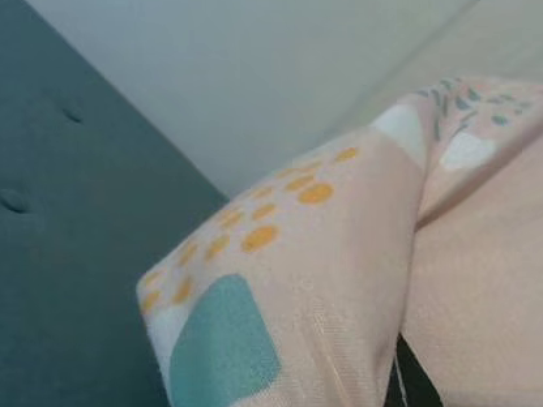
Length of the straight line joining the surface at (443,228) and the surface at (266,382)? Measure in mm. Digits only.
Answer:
77
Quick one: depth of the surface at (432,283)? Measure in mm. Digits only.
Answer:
122
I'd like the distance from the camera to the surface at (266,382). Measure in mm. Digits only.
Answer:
71
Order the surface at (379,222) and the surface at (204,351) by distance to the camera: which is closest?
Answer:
surface at (204,351)
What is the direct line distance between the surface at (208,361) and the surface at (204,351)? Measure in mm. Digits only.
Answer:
3
